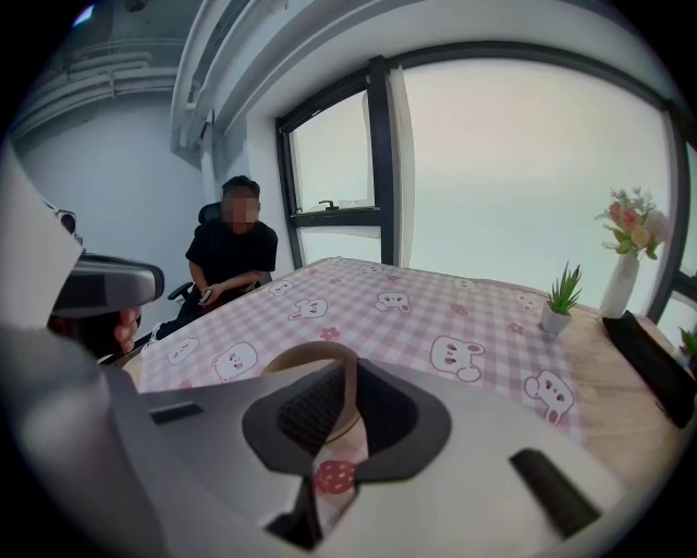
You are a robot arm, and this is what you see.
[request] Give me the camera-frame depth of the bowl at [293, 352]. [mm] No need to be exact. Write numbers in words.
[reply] one hundred eighty-six millimetres
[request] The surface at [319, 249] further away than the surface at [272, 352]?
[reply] yes
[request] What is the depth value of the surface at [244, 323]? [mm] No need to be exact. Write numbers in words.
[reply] three hundred twenty-five millimetres
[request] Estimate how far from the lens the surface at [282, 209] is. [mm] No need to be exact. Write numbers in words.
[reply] one thousand three hundred four millimetres
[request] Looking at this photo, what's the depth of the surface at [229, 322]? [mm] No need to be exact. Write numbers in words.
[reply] three hundred twenty-eight millimetres
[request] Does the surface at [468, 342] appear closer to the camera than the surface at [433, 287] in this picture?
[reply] yes
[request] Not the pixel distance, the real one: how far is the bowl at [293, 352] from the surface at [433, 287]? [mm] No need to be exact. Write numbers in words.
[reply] three hundred seventy millimetres
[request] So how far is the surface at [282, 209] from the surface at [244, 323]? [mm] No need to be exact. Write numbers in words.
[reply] one thousand two hundred fifty-one millimetres
